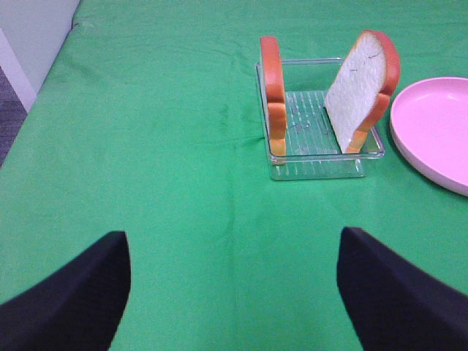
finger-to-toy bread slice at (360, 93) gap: 361 mm
